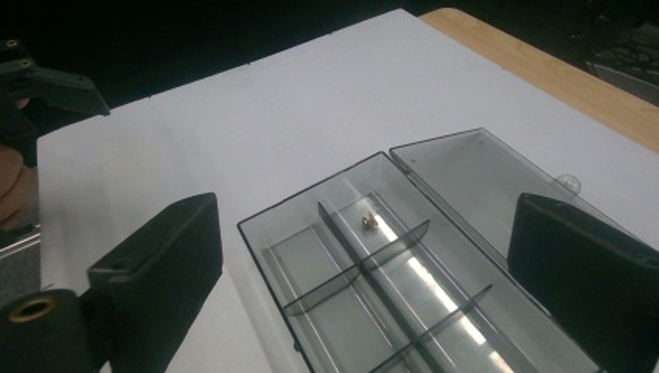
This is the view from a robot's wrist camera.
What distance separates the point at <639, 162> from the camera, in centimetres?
Around 29.6cm.

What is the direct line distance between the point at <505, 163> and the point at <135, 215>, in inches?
That's roughly 13.2in.

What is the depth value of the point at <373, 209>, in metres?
0.284m or so.

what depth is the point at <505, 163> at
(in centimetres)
Close to 30.3cm.

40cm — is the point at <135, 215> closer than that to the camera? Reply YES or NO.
YES.

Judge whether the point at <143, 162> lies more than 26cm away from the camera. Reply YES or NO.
YES.

